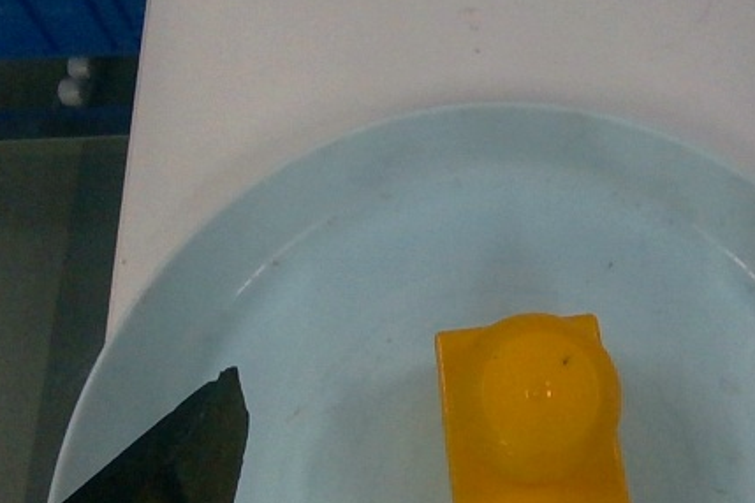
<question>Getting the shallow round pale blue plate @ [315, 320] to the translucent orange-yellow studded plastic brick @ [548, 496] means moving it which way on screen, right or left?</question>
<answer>Right.</answer>
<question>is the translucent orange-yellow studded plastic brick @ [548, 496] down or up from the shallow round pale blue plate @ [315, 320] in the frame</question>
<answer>Down.</answer>
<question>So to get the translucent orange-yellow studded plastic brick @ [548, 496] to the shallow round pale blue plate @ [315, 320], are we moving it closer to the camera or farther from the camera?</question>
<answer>Farther.</answer>
